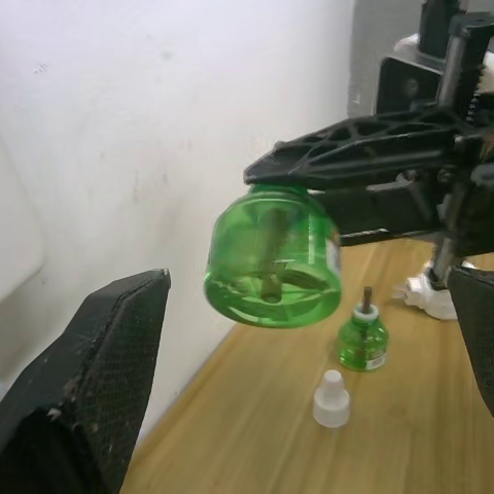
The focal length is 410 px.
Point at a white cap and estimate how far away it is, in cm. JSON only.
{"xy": [329, 399], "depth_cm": 28.5}
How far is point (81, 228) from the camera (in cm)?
21.6
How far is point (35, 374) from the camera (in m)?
0.061
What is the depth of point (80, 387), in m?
0.059
